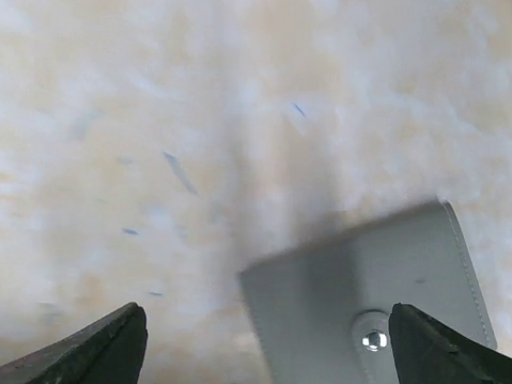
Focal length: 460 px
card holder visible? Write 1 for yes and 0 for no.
1
